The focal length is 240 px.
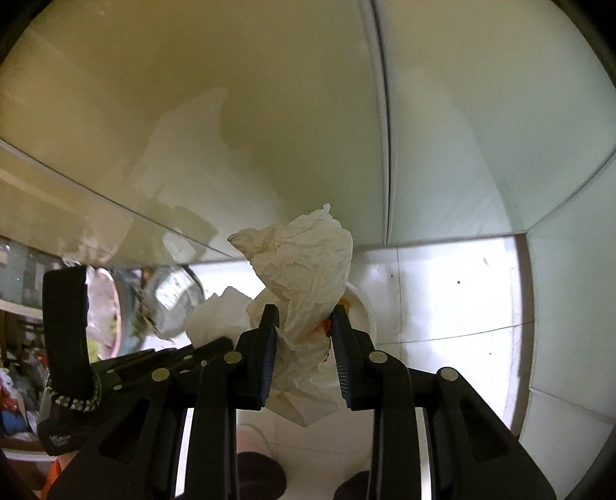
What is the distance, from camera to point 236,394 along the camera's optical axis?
0.198 feet

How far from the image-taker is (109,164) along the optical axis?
5.77 inches

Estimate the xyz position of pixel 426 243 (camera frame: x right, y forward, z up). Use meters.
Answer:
(0.254, 0.432, 0.023)

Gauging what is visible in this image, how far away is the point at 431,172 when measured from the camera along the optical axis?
6.98 inches

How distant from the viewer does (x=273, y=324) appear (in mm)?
104

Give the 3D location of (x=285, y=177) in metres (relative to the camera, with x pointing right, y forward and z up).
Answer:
(-0.013, 0.199, 0.068)

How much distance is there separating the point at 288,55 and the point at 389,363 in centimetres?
13.7

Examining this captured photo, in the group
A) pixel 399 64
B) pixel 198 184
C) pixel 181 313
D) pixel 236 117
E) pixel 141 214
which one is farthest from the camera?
pixel 181 313

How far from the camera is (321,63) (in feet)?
0.287

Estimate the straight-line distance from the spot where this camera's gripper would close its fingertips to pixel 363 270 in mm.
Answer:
378

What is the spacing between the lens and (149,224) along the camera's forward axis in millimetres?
293

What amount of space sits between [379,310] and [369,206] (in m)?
0.279

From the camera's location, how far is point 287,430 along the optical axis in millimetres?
468

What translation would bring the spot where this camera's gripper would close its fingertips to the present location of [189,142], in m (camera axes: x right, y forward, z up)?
(-0.082, 0.014, 0.117)

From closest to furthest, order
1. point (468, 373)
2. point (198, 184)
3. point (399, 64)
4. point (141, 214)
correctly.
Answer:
point (399, 64), point (198, 184), point (141, 214), point (468, 373)

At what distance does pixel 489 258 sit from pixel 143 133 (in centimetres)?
60.5

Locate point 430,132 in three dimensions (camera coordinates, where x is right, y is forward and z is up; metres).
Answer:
(0.089, 0.128, 0.084)

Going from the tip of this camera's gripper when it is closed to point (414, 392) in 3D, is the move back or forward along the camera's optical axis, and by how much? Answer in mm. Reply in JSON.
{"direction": "back", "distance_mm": 69}

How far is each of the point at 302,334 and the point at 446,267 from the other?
447 millimetres

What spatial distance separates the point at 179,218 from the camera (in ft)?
0.912

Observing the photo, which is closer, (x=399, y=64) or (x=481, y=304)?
(x=399, y=64)

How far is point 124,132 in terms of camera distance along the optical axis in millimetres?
116

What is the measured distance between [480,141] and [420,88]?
0.245ft

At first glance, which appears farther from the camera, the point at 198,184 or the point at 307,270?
the point at 198,184

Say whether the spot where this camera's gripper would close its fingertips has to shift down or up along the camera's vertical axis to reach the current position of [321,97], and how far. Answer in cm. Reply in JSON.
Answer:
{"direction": "up", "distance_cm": 12.5}

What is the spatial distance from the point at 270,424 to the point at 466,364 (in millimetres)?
486

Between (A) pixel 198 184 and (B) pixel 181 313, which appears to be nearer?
(A) pixel 198 184
